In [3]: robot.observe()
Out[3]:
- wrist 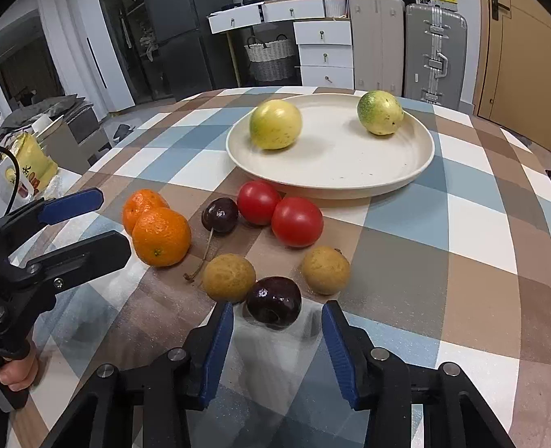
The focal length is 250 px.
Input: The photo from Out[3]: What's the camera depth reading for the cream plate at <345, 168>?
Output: roughly 216 millimetres
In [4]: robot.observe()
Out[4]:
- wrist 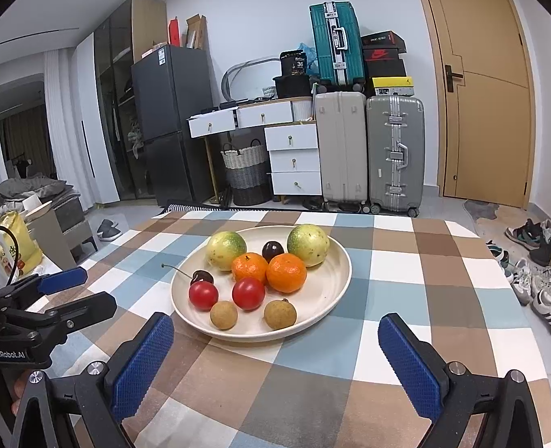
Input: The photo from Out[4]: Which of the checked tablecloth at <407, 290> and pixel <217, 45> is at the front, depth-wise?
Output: the checked tablecloth at <407, 290>
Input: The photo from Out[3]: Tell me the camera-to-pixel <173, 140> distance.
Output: roughly 333 millimetres
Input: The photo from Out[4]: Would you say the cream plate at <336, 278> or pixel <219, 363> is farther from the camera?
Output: the cream plate at <336, 278>
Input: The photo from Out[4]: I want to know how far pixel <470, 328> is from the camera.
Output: roughly 170 millimetres
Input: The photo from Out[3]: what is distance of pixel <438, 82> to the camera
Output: roughly 1052 millimetres
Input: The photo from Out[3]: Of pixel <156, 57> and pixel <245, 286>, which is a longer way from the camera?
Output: pixel <156, 57>
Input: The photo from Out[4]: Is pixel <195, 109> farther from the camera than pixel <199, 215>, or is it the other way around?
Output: pixel <195, 109>
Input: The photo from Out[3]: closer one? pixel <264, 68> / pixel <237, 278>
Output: pixel <237, 278>
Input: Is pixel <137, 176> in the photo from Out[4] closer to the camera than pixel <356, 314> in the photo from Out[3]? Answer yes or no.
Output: no
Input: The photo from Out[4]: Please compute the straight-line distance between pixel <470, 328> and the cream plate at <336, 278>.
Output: roughly 161 millimetres
